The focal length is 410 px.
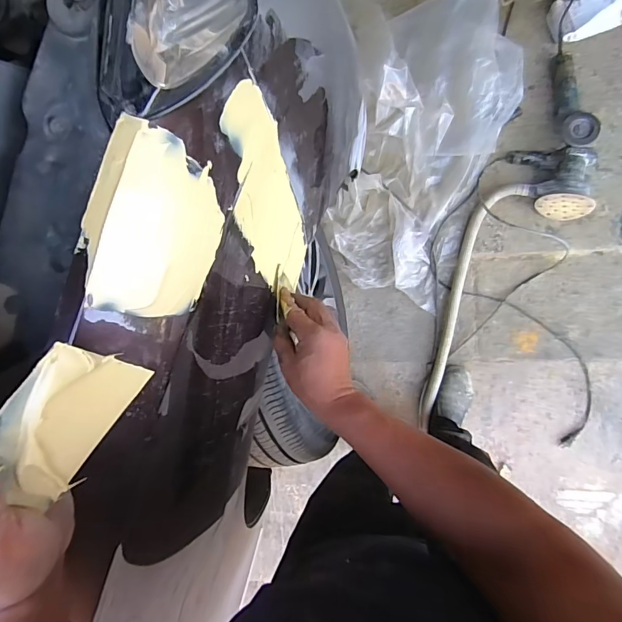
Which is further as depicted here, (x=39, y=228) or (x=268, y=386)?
(x=268, y=386)

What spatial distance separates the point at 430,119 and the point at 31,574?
1319 mm

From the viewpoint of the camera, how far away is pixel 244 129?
0.435m

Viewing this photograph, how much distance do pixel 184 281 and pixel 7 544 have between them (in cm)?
23.0

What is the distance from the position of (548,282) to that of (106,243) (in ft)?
4.025

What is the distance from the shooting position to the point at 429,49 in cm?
119.5

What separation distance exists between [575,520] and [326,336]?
1.339m

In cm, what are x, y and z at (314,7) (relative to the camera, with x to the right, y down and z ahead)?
(0.4, -42.7, 55.8)

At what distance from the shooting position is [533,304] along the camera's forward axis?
1.222 m

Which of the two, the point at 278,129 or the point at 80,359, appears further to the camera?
the point at 278,129

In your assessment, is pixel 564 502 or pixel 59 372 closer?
pixel 59 372

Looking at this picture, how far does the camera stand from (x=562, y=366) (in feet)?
3.916

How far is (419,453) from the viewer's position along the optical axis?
1.355 feet

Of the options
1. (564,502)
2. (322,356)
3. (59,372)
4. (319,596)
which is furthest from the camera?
(564,502)

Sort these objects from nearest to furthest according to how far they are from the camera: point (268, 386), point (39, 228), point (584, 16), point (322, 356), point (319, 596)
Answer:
point (319, 596) < point (39, 228) < point (322, 356) < point (268, 386) < point (584, 16)

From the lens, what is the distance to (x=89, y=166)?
363mm

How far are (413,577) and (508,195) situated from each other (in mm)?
1119

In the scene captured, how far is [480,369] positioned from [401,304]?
0.310 meters

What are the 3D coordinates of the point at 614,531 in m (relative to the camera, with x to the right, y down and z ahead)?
(0.937, 0.676, 1.284)

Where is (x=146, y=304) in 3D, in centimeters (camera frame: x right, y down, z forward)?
(-15.0, -0.7, 38.0)

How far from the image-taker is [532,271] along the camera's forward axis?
121.1 cm

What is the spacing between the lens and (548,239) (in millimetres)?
1186

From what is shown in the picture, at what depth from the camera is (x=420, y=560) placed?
0.390 meters
